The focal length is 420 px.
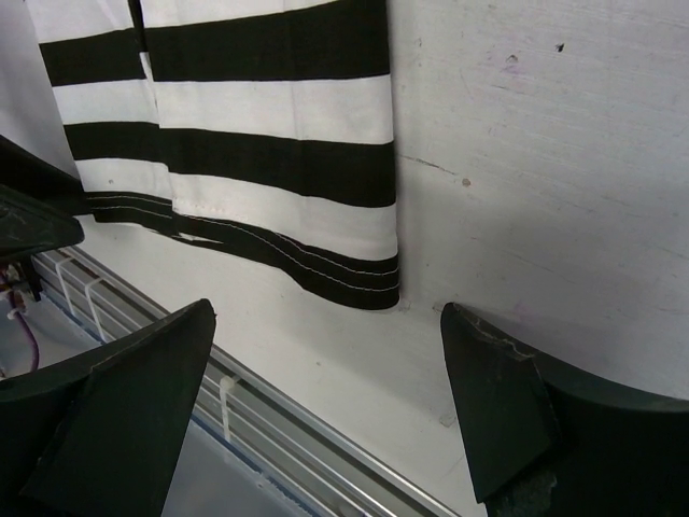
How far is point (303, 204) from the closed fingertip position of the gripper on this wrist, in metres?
0.04

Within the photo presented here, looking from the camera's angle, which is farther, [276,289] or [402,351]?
[276,289]

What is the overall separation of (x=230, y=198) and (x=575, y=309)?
0.14 metres

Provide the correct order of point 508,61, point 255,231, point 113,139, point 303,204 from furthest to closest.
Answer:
point 113,139 → point 255,231 → point 303,204 → point 508,61

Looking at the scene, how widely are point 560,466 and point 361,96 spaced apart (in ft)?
0.36

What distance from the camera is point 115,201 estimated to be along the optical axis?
0.781 ft

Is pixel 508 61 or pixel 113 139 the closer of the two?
pixel 508 61

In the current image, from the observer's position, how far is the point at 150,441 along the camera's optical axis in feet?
0.33

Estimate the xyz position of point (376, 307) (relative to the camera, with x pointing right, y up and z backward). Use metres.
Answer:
(0.012, -0.016, -0.157)

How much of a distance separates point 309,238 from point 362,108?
0.177 ft

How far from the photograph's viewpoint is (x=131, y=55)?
0.606ft

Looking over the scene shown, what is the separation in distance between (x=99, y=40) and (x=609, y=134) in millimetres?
212

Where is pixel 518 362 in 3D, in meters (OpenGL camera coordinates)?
(0.037, -0.021, -0.089)

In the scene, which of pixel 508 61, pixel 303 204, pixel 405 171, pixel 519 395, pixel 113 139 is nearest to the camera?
pixel 519 395

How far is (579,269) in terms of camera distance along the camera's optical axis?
0.12m

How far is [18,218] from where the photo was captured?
0.697 feet

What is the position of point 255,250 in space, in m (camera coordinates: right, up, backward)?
(-0.041, 0.007, -0.192)

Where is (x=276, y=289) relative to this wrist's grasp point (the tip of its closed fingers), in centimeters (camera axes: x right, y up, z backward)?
(-2.7, 0.5, -5.4)

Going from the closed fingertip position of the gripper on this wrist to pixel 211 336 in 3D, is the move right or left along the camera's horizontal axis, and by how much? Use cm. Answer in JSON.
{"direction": "left", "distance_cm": 4.0}

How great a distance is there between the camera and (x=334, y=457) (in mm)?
247

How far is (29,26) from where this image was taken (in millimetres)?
227

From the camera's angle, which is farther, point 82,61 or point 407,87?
point 82,61

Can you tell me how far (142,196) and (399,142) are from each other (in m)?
0.16

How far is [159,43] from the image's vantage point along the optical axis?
17.1 cm

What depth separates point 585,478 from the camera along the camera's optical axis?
63 mm

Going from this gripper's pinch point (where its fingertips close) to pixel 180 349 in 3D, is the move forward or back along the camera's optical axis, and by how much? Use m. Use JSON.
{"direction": "back", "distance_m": 0.032}
